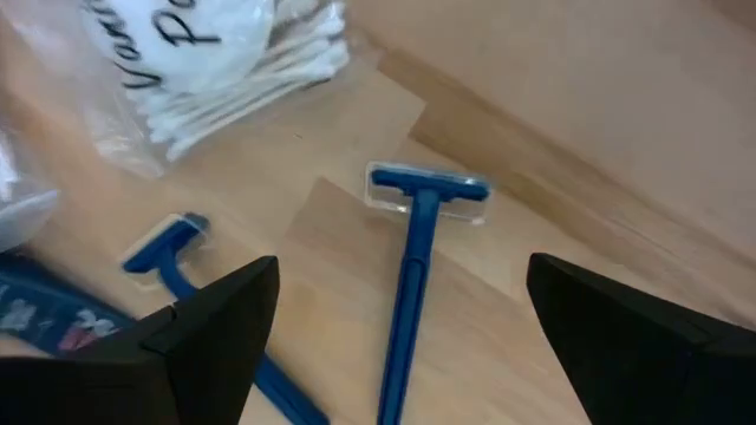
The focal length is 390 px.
Fingertips: closer than 4 inches to the blue razor at pixel 434,188?
[a] No [b] Yes
-> b
